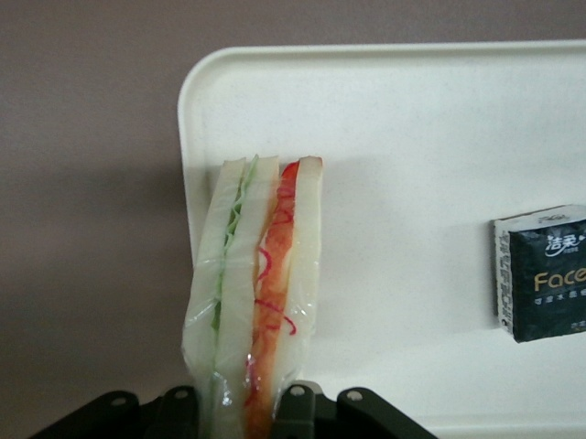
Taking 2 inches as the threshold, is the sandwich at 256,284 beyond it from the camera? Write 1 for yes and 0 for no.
1

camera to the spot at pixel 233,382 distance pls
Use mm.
109 millimeters.

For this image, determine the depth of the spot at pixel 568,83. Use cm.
21 centimeters.

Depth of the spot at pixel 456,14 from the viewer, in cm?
20 centimeters.

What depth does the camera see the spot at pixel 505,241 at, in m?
0.21 meters.

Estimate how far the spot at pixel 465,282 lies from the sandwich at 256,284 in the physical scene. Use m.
0.17 meters.

